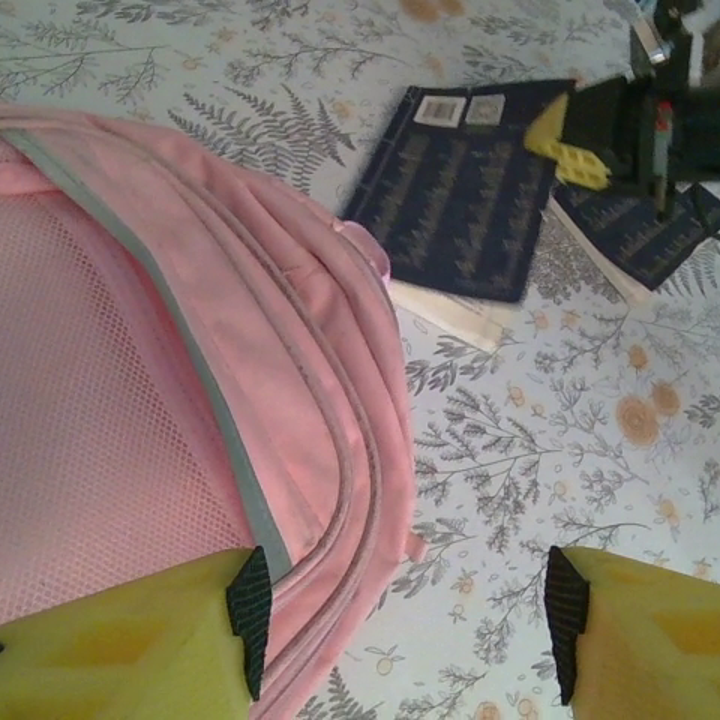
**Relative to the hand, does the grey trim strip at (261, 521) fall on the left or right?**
left

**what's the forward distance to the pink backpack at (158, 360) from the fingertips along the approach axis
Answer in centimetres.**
12.3 cm

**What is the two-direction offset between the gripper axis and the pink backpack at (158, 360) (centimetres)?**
left by 9.0 cm and down by 2.2 cm

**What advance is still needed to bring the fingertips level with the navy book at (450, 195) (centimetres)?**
33.4 cm

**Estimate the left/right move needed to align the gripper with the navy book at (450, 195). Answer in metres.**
right by 0.032 m

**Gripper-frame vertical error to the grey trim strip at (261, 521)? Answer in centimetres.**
down by 6.9 cm

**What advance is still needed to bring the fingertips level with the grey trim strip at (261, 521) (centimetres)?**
9.2 cm

